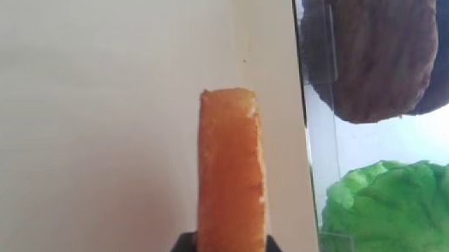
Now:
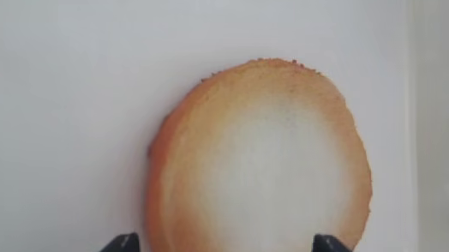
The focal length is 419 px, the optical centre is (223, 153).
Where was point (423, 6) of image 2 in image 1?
[261, 66]
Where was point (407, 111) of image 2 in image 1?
hidden
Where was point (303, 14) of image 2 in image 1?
[136, 82]
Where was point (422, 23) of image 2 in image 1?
[261, 81]
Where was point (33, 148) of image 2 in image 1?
out of view
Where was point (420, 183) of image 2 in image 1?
[273, 228]
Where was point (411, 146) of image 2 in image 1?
hidden
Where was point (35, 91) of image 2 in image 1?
out of view
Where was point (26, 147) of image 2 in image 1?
out of view
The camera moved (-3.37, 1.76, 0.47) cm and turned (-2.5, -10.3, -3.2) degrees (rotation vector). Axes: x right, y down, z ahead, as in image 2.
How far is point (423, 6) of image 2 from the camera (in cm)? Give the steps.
Same point in image 1: (261, 66)
Lens distortion: small
Corrected for the turn = (261, 66) rotated by (2.5, 10.3, 3.2) degrees = (345, 48)
Disparity in x = 345 − 423 = -78 px
Pixels from centre = 345 − 223 = 122 px
Depth = (focal length × move right − pixels from centre × move ahead) ÷ disparity = (419 × (-3.37) − 122 × 0.47) ÷ (-78) = (-1412.03 − 57.34) ÷ (-78) = -1469.37 ÷ (-78) = 18.8 cm
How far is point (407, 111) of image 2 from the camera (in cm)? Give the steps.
Same point in image 1: hidden, so can't triangulate
Depth by eye ≈ 20.1 cm
